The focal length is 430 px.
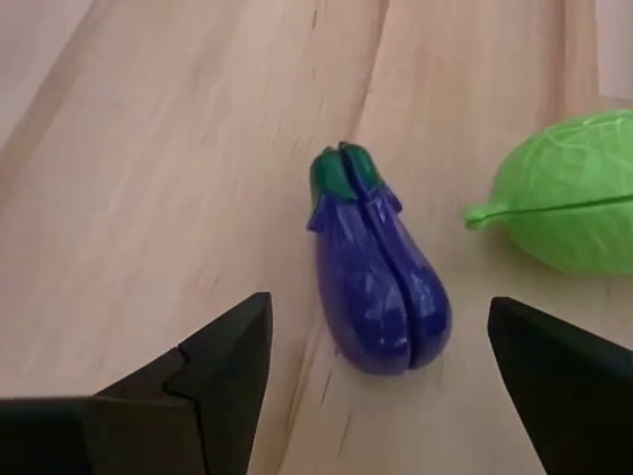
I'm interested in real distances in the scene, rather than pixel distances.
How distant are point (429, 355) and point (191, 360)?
0.07 m

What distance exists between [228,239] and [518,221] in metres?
0.10

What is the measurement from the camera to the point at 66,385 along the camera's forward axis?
0.14 m

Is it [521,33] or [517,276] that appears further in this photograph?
[521,33]

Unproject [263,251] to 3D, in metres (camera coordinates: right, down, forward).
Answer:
(-0.019, 0.005, 0.152)

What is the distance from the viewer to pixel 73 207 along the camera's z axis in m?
0.16

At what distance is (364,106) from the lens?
0.17 metres

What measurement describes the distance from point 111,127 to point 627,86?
0.700ft

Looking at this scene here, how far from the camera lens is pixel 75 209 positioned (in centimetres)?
16.4

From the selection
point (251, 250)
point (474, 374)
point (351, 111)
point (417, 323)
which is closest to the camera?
point (417, 323)

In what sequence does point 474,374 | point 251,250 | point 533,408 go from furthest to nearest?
point 251,250
point 474,374
point 533,408

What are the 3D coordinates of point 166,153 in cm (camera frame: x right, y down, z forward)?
(-5.9, -3.3, 17.1)

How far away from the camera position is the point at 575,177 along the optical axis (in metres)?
0.11

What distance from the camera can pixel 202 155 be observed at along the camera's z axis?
0.17 m

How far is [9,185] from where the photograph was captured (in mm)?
170

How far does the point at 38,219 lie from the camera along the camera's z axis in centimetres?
16.3

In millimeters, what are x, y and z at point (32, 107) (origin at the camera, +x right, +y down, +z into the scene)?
(-120, -55, 185)

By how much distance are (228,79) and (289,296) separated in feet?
0.33

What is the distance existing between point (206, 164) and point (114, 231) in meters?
0.04

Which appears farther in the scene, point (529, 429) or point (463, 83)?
point (463, 83)

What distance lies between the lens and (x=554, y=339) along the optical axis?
0.08m

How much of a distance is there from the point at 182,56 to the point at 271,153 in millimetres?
68

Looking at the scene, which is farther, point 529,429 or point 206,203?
point 206,203
